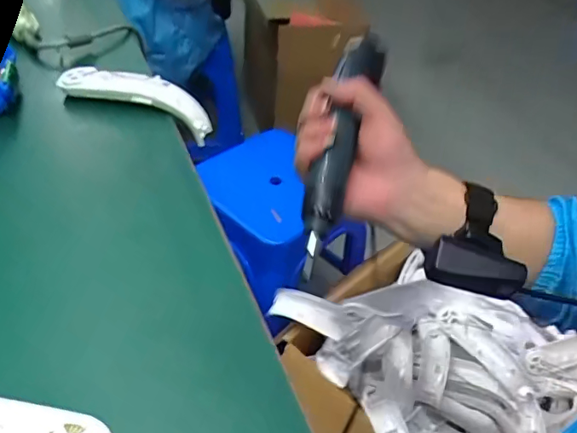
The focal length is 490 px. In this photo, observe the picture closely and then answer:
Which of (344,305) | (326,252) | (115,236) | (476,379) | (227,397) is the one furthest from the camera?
(326,252)

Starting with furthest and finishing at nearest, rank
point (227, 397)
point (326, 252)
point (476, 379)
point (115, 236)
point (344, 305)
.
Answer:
point (326, 252), point (476, 379), point (344, 305), point (115, 236), point (227, 397)

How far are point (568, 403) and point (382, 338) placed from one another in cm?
47.8

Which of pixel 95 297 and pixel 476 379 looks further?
pixel 476 379

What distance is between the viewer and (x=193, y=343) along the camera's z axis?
0.398 m

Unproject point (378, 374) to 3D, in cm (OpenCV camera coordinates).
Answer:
(15.4, 27.0, 83.3)

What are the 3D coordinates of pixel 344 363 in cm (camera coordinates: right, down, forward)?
(8.4, 22.0, 72.9)

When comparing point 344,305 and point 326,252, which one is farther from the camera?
point 326,252

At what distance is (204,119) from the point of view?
652 millimetres

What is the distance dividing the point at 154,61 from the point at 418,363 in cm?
93.3

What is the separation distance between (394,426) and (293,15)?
1.334 meters

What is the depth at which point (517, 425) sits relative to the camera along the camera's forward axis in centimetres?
79.8

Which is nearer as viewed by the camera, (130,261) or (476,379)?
(130,261)

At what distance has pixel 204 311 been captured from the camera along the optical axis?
0.405 metres

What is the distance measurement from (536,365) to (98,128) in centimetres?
88.6

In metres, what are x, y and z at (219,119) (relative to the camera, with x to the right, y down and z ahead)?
(-0.242, -0.339, 1.709)

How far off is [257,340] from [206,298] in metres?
0.058

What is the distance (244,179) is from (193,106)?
0.602 metres

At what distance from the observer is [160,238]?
1.458 feet

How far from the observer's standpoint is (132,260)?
431 mm

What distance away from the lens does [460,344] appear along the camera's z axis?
862mm

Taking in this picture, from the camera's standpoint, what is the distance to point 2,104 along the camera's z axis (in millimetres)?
566

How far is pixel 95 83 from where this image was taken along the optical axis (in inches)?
23.83
